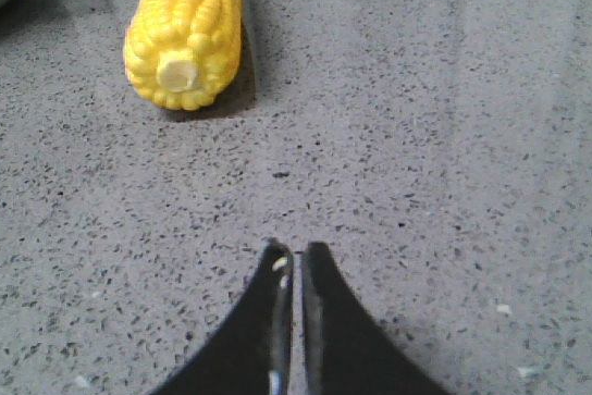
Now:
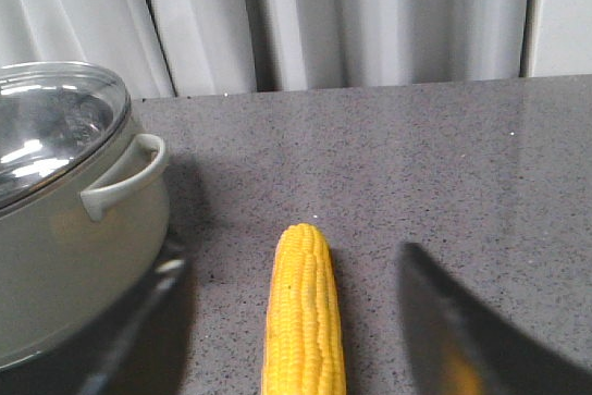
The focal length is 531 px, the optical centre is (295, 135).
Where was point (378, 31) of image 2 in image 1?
out of view
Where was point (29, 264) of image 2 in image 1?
out of view
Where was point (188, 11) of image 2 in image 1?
out of view
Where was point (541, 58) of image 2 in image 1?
out of view
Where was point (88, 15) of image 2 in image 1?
out of view
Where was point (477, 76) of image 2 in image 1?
out of view
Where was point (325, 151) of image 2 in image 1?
out of view
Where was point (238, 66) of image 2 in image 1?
out of view
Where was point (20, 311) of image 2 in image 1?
out of view
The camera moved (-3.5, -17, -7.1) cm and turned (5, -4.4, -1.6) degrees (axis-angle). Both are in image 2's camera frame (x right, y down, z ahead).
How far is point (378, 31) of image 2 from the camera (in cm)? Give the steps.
Same point in image 1: out of view, so can't triangulate
Depth: about 66.0 cm
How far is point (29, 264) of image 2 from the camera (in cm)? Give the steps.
Same point in image 1: out of view, so can't triangulate
Depth: about 33.6 cm
